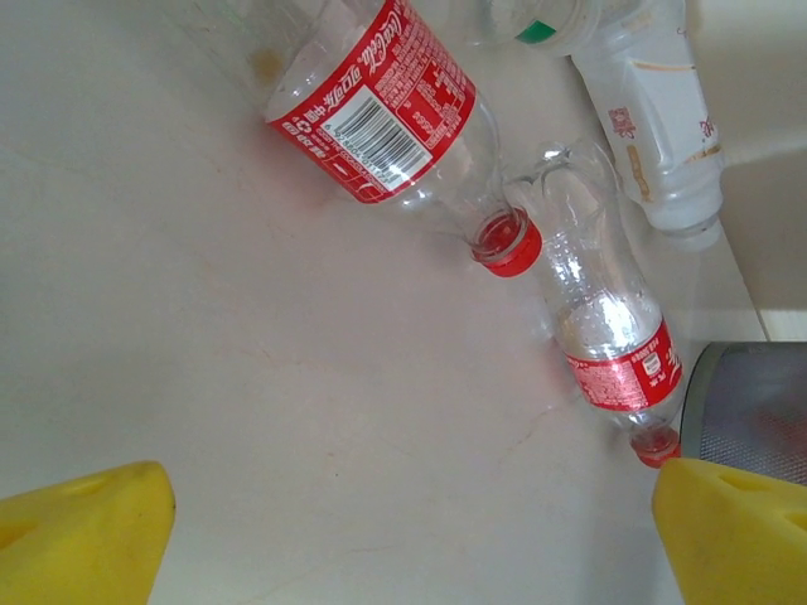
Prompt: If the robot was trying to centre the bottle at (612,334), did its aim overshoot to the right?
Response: no

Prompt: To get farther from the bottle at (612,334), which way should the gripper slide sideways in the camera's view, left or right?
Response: left

